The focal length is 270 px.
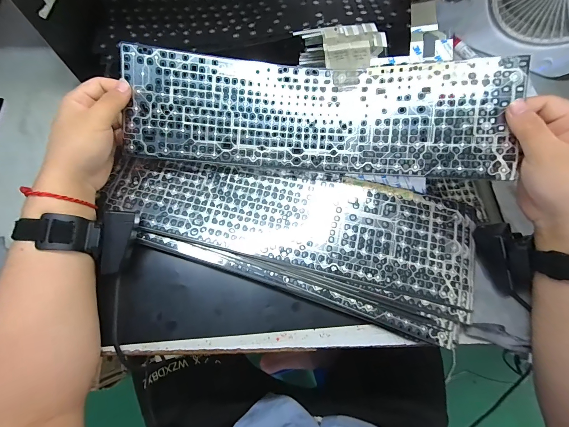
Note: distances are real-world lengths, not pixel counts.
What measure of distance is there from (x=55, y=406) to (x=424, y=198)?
16.93 inches

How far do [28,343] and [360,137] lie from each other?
38.3 centimetres

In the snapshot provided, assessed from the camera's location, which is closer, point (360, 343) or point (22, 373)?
point (22, 373)

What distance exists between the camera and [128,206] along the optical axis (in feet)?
1.092

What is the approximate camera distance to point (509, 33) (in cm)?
43.7

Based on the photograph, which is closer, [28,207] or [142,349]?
[28,207]

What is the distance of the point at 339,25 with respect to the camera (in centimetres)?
36.0

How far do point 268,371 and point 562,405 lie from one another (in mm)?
734

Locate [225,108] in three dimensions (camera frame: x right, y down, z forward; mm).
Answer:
(-71, -126, 323)

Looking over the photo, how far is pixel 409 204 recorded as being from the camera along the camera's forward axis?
33.6 centimetres

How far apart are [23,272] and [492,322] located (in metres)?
0.479

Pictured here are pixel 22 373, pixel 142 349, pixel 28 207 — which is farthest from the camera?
pixel 142 349

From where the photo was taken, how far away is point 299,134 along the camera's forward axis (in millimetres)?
328

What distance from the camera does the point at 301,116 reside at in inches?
12.88

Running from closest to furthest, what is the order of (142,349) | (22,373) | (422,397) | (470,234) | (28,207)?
(22,373) < (28,207) < (142,349) < (470,234) < (422,397)

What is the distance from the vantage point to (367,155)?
12.51 inches

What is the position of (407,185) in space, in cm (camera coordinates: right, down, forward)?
(15.1, -3.5, 34.3)

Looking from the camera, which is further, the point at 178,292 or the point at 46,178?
the point at 178,292

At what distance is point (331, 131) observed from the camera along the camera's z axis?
0.324 m

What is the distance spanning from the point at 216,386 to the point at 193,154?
17.82 inches

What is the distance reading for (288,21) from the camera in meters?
0.376

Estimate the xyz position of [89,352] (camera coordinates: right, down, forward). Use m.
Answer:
(-0.203, 0.145, 0.279)

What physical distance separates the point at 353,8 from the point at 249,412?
65.1cm
